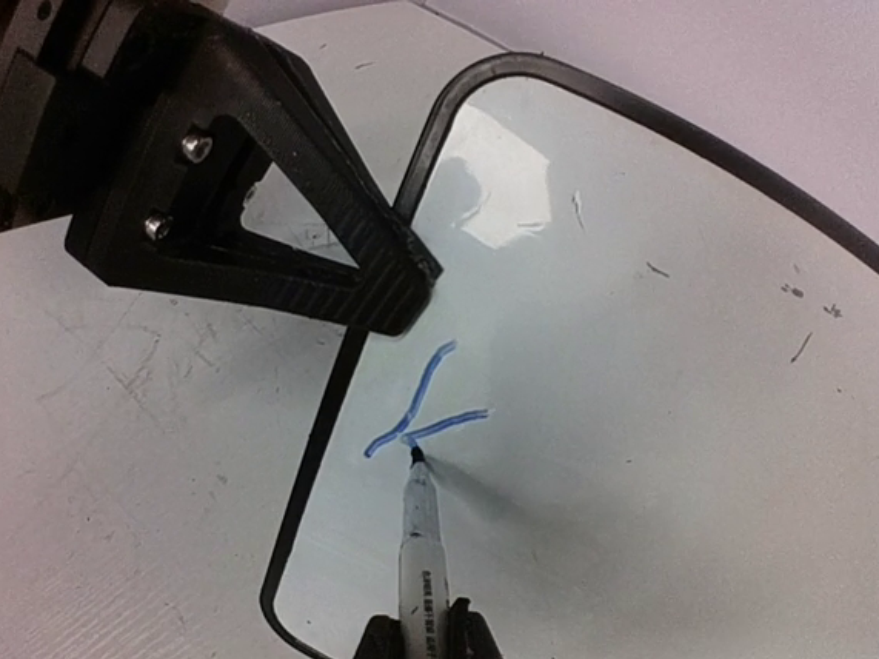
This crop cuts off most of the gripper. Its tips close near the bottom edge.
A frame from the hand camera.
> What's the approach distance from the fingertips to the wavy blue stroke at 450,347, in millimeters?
50 millimeters
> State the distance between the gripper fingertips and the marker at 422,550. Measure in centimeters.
1.8 centimeters
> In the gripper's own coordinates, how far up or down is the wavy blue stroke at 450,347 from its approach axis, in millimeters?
up 39 millimeters
